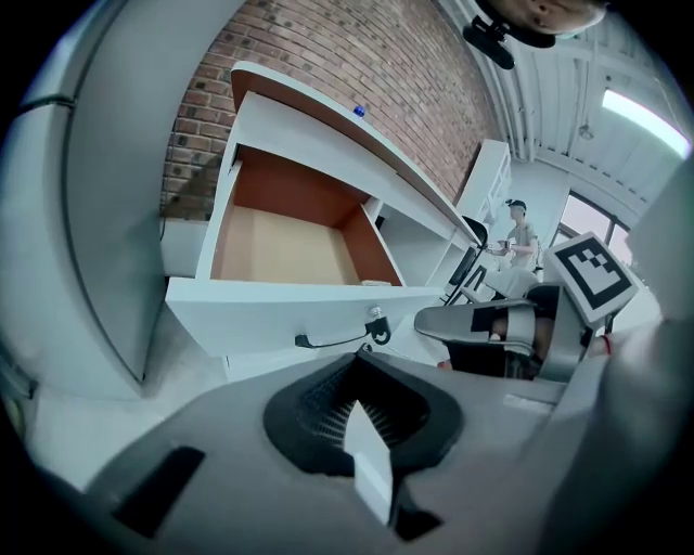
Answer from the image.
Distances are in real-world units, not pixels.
Measure how far the spot at [349, 230] and the spot at [317, 182] are from each other.
~14.7 centimeters.

quick q: the spot at [233, 218] farther from cam than the spot at [349, 230]?
Nope.

How far away does the spot at [375, 206] sit from the point where this was shot?
~36.7 centimeters.

farther from camera: the spot at [309, 230] than the spot at [229, 152]?
Yep.

What's the distance from my viewpoint to the spot at [437, 271]?
~100.3 centimeters.

Tell me the distance between the spot at [229, 152] and the spot at [233, 218].
~13.0 centimeters.

How far into the scene is the spot at [317, 182], counting from the camera?
~30.5 centimeters.

